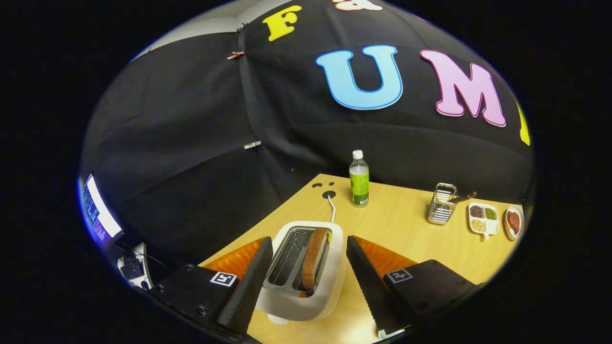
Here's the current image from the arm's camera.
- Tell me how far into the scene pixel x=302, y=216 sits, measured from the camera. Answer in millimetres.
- about 510 mm
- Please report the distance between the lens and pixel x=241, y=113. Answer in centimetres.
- about 76.3 cm
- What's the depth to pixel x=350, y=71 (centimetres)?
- about 43.2 cm
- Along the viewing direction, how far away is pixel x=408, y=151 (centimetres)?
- about 49.8 cm
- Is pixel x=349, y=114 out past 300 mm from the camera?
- yes
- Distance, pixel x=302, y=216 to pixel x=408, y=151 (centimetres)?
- about 47.1 cm
